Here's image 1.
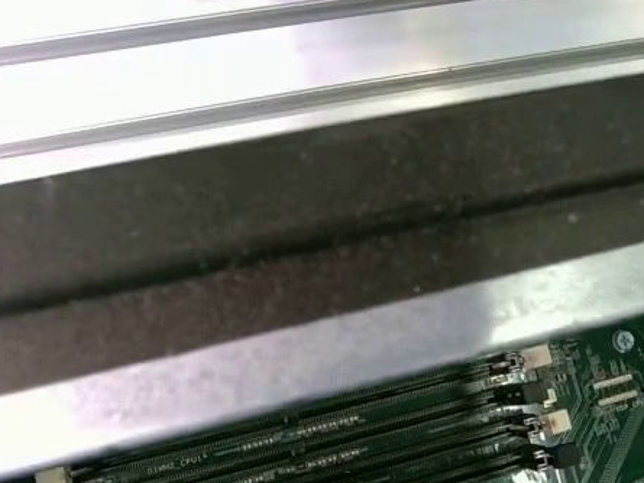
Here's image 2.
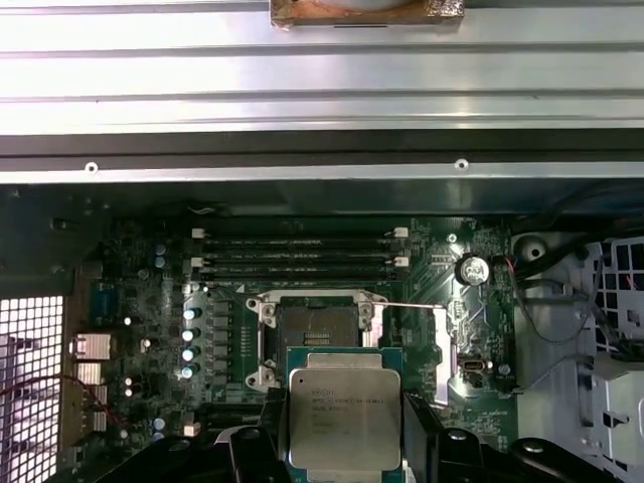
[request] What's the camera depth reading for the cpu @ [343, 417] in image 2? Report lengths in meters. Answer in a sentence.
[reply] The camera is separated from the cpu @ [343, 417] in image 2 by 0.146 m.
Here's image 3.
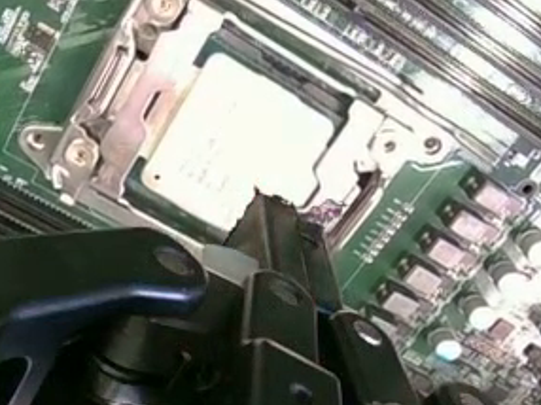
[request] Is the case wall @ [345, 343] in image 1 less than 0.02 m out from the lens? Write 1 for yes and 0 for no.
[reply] 0
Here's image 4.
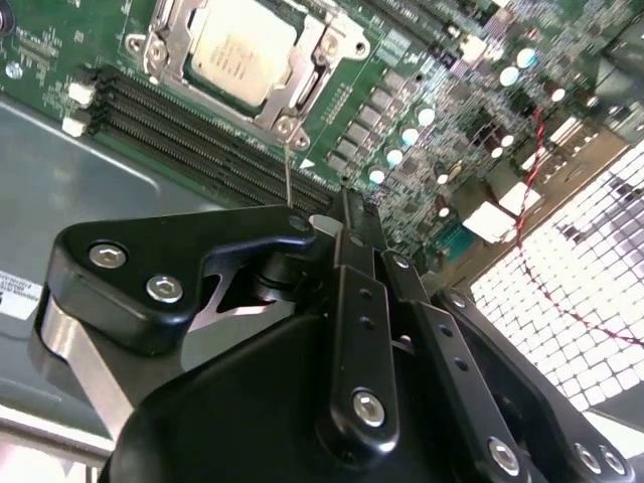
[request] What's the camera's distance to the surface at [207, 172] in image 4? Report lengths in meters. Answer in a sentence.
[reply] The depth of the surface at [207, 172] in image 4 is 0.232 m.
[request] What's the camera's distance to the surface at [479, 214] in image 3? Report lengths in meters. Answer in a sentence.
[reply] The surface at [479, 214] in image 3 appears at a camera distance of 0.219 m.
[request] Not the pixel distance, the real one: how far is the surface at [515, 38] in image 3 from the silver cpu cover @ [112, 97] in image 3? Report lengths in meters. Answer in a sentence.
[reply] The distance from the surface at [515, 38] in image 3 to the silver cpu cover @ [112, 97] in image 3 is 0.105 m.
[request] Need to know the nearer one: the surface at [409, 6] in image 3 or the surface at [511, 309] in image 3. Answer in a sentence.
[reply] Comparing how far the surface at [409, 6] in image 3 and the surface at [511, 309] in image 3 are from the camera, the nearer is the surface at [409, 6] in image 3.
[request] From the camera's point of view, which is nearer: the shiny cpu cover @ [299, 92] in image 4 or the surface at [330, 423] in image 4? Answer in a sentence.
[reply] Comparing how far the shiny cpu cover @ [299, 92] in image 4 and the surface at [330, 423] in image 4 are from the camera, the nearer is the surface at [330, 423] in image 4.
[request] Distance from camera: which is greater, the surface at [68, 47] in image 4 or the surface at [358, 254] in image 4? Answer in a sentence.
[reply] Measured from the camera, the farther of the surface at [68, 47] in image 4 and the surface at [358, 254] in image 4 is the surface at [68, 47] in image 4.
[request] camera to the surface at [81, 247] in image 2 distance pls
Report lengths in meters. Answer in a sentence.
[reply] The photo places the surface at [81, 247] in image 2 at a depth of 0.237 m.
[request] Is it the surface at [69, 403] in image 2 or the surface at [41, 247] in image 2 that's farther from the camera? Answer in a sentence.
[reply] Between the surface at [69, 403] in image 2 and the surface at [41, 247] in image 2, the greater distance from the camera belongs to the surface at [69, 403] in image 2.
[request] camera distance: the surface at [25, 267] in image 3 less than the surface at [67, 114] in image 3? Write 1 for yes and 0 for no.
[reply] 1
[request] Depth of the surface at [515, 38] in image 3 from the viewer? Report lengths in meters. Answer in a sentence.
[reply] The photo places the surface at [515, 38] in image 3 at a depth of 0.202 m.
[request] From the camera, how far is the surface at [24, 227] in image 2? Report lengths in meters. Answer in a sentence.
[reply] The distance from the camera to the surface at [24, 227] in image 2 is 0.192 m.
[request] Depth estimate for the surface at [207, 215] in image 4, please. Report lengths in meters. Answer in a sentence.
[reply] Along the camera's viewing axis, the surface at [207, 215] in image 4 is 0.097 m out.
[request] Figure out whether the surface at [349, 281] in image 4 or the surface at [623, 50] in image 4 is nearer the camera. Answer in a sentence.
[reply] Weighing the surface at [623, 50] in image 4 against the surface at [349, 281] in image 4 for camera distance, the nearer is the surface at [349, 281] in image 4.
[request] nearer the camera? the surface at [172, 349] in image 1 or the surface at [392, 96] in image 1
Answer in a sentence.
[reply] Comparing the surface at [172, 349] in image 1 with the surface at [392, 96] in image 1, the nearer to the camera is the surface at [172, 349] in image 1.
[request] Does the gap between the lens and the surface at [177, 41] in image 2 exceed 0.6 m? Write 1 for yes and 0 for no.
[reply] 0
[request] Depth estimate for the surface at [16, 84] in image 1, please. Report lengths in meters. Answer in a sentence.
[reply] As far as I can tell, the surface at [16, 84] in image 1 is 0.229 m from the camera.
